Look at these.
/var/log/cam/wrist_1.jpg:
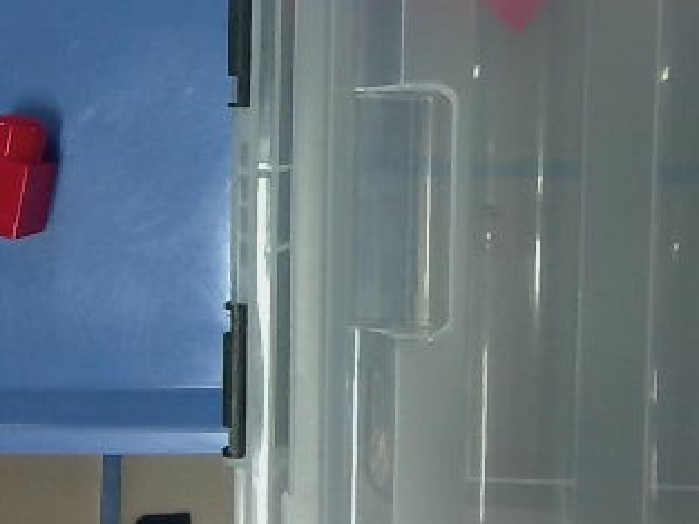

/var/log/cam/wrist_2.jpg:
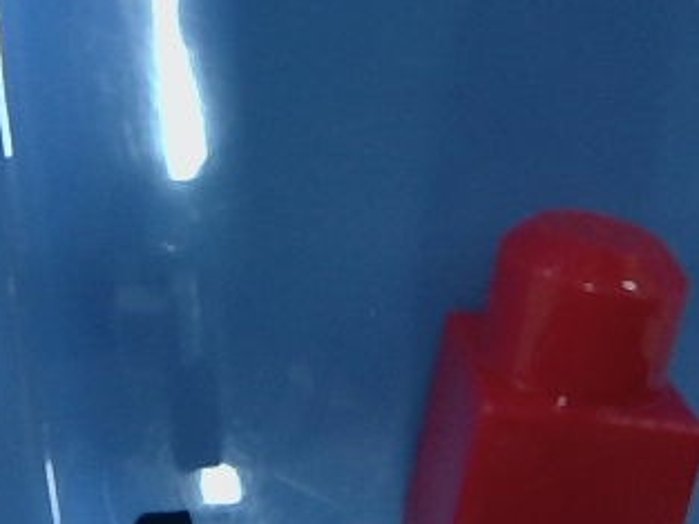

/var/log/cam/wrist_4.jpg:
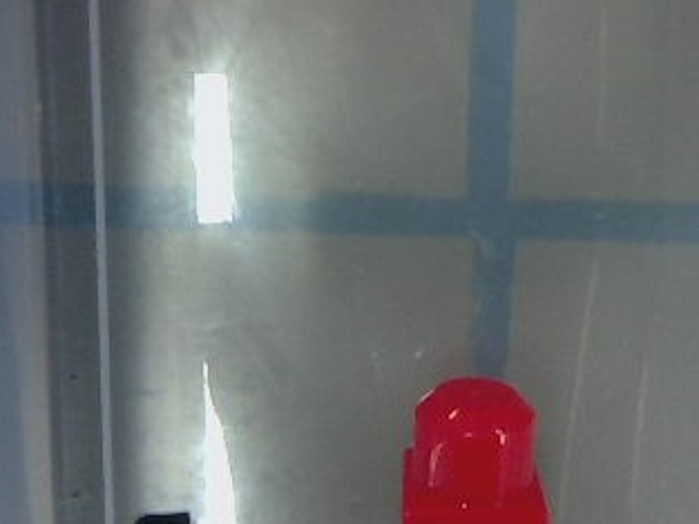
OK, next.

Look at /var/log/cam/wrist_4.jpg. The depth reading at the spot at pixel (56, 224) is 26.7 centimetres.
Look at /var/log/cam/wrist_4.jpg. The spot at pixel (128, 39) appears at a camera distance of 25.4 centimetres.
